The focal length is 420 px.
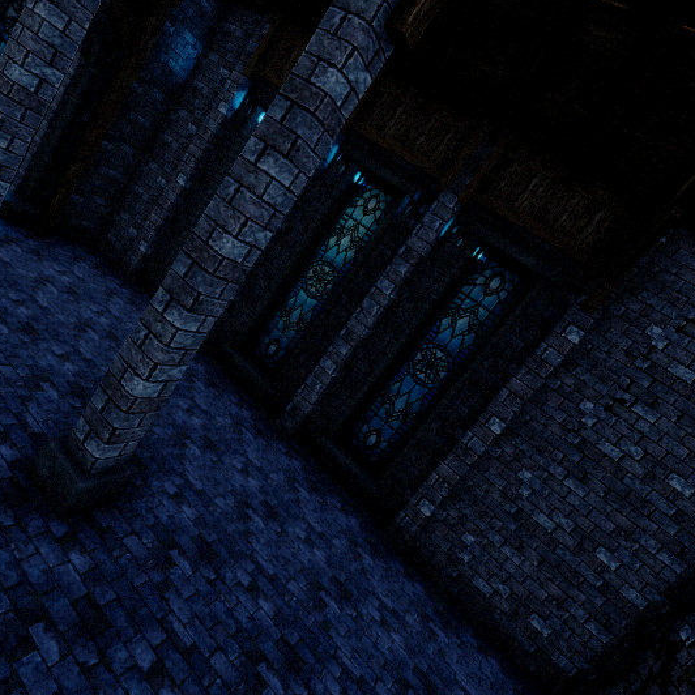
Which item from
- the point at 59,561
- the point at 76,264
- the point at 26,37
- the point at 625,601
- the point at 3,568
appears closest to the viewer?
the point at 3,568

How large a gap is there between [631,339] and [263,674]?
6756 mm

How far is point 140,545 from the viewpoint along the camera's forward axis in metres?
4.51

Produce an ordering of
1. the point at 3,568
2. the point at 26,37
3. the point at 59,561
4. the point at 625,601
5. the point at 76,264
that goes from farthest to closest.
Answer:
the point at 76,264, the point at 625,601, the point at 26,37, the point at 59,561, the point at 3,568

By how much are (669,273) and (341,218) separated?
19.2 ft

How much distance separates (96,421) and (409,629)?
17.1 feet

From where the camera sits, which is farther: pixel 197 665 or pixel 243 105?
pixel 243 105

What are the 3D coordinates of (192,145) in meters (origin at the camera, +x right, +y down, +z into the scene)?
(-3.77, -4.91, 9.94)

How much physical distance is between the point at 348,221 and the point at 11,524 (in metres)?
7.45

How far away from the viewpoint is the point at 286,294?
30.9ft

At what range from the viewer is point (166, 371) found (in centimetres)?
409

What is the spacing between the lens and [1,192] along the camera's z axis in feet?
18.0

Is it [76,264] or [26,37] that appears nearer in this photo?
[26,37]

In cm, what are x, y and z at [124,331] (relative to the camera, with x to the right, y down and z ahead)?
(-451, -33, 827)

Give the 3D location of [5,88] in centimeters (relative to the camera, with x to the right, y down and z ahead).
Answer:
(-418, -317, 490)

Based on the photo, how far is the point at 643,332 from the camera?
6.65m

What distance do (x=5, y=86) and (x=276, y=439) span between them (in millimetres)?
6742

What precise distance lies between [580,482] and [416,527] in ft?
9.28

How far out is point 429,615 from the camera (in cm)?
674

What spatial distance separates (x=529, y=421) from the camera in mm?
7153

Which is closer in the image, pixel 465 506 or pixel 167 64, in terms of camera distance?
pixel 465 506

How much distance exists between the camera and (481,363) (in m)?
7.64

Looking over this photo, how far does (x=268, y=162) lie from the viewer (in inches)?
141
